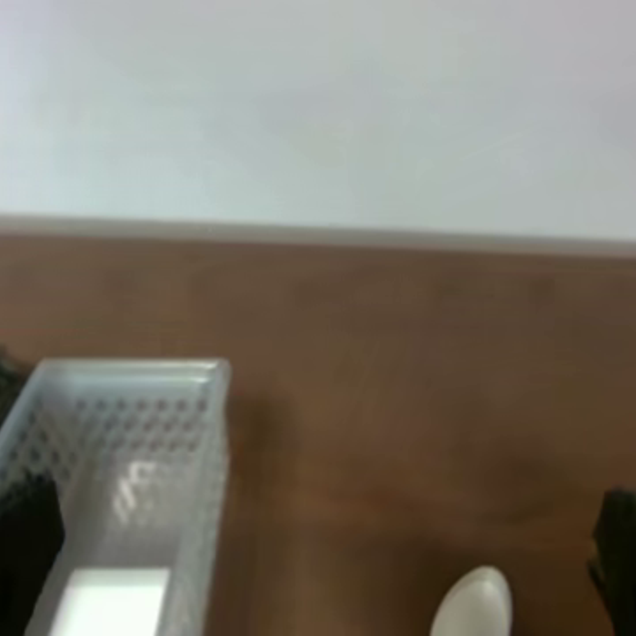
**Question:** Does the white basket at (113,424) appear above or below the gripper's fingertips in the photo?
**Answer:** In the photo, the white basket at (113,424) is above the gripper's fingertips.

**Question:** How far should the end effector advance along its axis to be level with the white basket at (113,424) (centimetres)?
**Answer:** The approach depth from the fingertips to the white basket at (113,424) is about 25.0 cm.

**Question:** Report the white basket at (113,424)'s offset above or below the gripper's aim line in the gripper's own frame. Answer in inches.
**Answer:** The up/down move of the end effector in its own frame that lines it up with the white basket at (113,424) is 6.2 in down.

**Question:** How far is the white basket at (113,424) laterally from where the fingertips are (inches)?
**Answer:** Seen from the wrist camera, the white basket at (113,424) is offset from the fingertips by 5.7 in left.

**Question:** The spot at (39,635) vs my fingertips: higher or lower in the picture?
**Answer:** In the picture, the spot at (39,635) appears lower than the fingertips.

